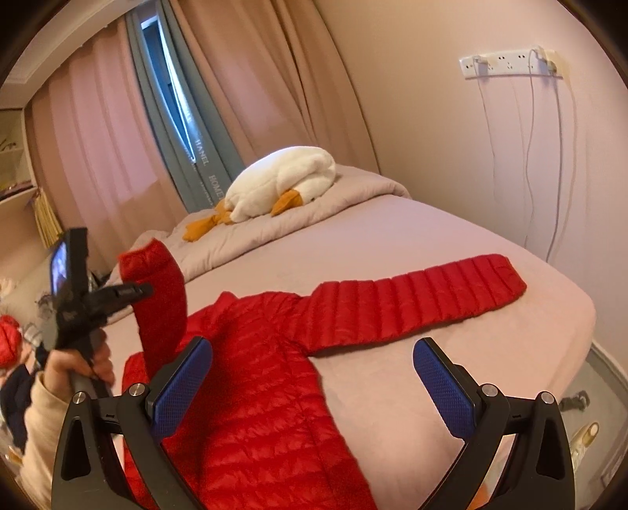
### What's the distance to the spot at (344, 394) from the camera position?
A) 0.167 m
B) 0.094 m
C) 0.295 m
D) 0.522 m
C) 0.295 m

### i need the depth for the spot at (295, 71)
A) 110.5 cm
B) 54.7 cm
A) 110.5 cm

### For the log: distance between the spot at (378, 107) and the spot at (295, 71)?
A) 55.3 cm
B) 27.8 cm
A) 55.3 cm

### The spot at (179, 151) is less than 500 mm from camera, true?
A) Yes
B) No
B) No

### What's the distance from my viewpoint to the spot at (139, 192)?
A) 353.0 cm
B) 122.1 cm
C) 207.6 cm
B) 122.1 cm

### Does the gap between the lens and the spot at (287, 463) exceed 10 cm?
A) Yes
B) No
A) Yes

